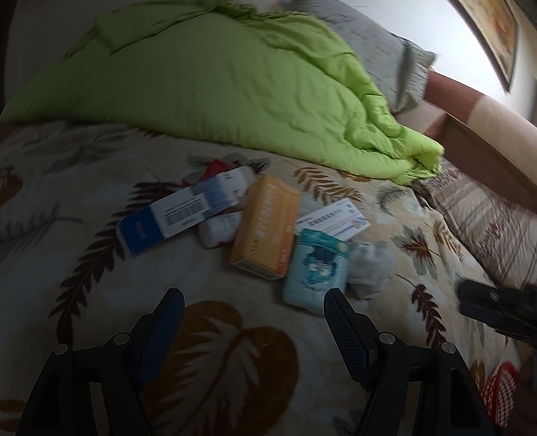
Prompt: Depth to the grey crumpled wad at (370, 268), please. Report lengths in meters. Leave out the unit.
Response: 0.207

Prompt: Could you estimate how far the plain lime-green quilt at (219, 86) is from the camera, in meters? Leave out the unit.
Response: 0.432

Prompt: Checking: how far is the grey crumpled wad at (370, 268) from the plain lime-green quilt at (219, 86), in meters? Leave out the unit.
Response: 0.450

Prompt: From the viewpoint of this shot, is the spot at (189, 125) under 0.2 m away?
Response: Nope.

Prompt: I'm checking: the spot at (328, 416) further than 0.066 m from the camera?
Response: Yep.

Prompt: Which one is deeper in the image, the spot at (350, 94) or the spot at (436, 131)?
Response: spot at (436, 131)

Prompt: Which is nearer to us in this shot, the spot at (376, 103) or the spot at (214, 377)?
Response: spot at (214, 377)

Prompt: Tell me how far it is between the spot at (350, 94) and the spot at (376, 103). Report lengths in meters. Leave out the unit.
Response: 0.085

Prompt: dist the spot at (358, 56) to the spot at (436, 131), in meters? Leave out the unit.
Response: 0.465

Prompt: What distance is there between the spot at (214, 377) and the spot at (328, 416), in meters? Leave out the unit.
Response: 0.090

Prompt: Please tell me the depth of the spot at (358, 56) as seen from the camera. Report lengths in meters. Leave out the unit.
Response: 0.641

